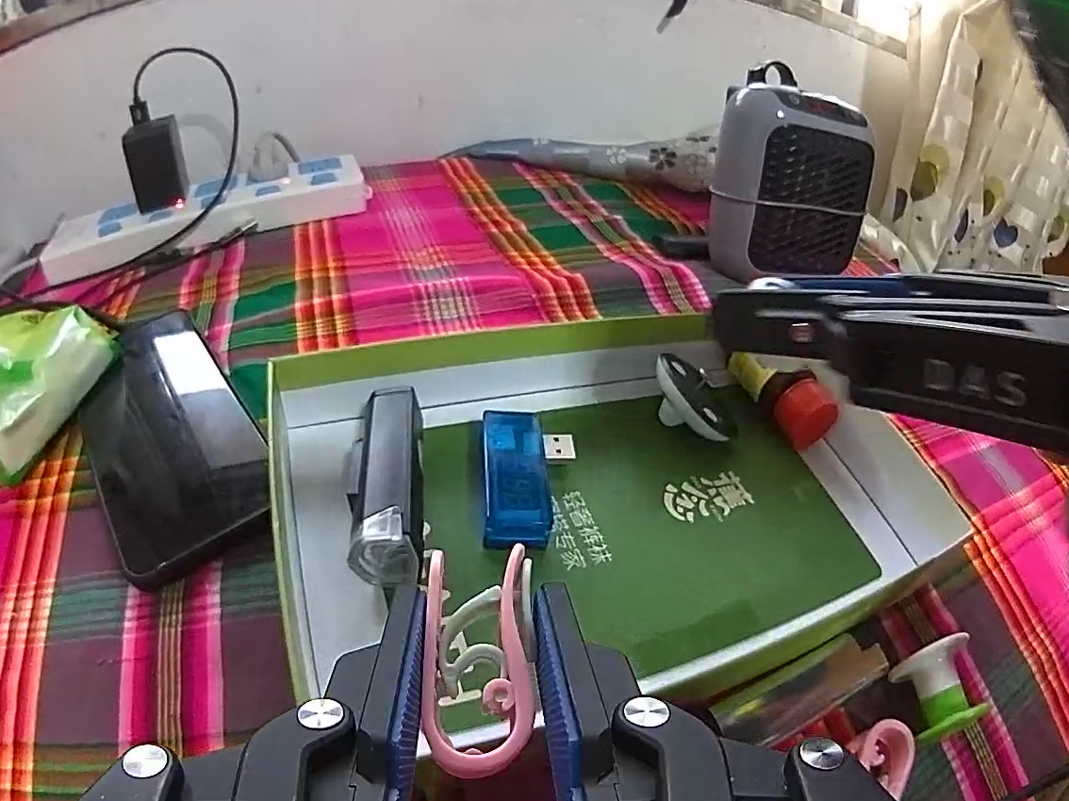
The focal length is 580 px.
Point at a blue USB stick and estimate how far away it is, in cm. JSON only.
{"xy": [515, 476], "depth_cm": 19.3}
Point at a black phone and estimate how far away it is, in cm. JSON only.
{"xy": [174, 450], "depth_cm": 21.6}
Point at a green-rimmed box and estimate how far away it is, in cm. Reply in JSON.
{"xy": [583, 369], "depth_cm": 24.2}
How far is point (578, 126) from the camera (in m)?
0.50
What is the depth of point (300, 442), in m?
0.22
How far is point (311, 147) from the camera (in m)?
0.46
